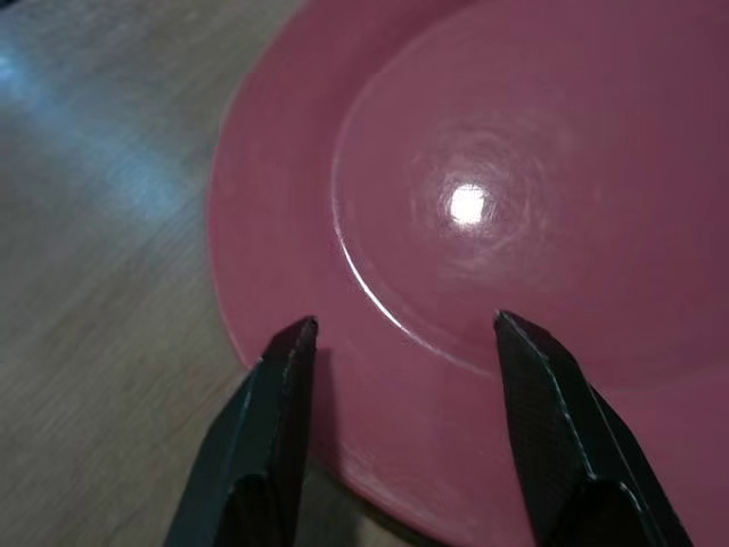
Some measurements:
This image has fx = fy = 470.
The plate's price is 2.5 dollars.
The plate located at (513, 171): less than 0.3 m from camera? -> yes
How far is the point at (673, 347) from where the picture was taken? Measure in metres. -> roughly 0.105 m
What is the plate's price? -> 2.5 dollars
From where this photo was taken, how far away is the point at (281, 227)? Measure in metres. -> roughly 0.142 m
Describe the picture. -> Two dark gripper fingers are spread apart over the edge of a shiny pink plate on a wood-grained surface.
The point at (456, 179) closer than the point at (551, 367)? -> no
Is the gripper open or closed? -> The gripper is open.
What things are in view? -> A pink plate, a wooden surface and gripper fingers
